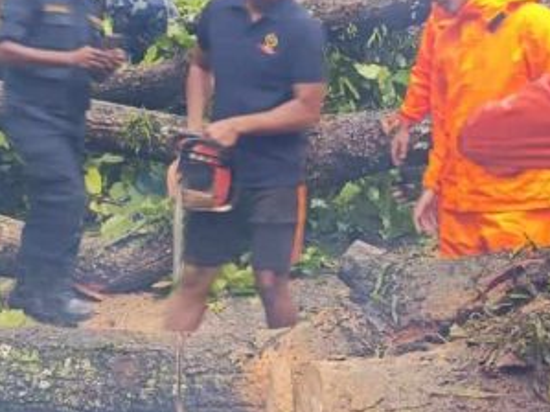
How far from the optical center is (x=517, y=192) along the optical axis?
3695 mm

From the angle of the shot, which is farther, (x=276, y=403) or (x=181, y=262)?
(x=181, y=262)

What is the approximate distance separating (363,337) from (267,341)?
1.36 feet

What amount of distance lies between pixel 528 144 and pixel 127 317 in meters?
3.63

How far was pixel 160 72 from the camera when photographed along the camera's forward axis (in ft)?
22.3

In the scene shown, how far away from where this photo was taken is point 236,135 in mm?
3780

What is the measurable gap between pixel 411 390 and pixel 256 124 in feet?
4.75

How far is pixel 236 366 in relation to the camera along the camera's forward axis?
9.52 ft

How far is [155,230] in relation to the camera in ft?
19.2

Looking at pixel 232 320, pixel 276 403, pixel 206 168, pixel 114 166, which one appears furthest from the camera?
pixel 114 166

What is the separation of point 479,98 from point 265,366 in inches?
59.0

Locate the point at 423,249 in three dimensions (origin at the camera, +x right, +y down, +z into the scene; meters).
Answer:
(0.81, 0.23, 5.17)

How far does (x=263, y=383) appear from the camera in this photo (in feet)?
9.40

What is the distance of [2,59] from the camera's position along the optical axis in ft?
14.8

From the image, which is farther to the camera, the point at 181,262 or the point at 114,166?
the point at 114,166

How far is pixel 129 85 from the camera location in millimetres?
6851

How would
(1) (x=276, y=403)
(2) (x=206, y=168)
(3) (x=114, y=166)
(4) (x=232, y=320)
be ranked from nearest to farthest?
(1) (x=276, y=403)
(2) (x=206, y=168)
(4) (x=232, y=320)
(3) (x=114, y=166)

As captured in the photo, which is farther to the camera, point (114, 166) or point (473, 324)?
point (114, 166)

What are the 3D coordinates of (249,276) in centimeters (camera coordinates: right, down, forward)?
(-14, 42, 586)

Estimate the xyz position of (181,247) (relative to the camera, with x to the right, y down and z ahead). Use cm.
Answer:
(-38, 18, 417)

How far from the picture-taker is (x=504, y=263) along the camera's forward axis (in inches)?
129

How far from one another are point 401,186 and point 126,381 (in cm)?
354

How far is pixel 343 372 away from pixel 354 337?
473 mm
